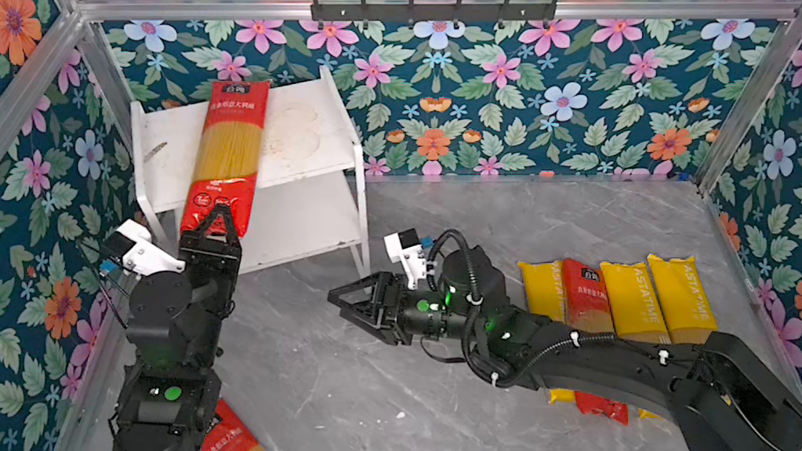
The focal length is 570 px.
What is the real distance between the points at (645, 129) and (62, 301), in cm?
113.0
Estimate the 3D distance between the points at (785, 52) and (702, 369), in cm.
75.2
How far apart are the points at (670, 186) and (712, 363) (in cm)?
79.2
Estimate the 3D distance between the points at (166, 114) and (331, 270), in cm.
40.3
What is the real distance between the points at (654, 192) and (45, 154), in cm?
114.6
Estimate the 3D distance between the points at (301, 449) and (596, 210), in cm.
73.0
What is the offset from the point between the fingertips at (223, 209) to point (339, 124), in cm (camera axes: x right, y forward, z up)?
13.7, 9.6, 12.5
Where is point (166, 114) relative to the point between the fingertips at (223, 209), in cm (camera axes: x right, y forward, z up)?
-12.4, 12.7, 14.6
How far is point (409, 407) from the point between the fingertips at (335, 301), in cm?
26.0
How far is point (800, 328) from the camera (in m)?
0.995
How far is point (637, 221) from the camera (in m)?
1.161
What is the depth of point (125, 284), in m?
1.133
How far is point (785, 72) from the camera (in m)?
1.020
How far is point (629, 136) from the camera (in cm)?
119.2
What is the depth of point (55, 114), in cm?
93.2
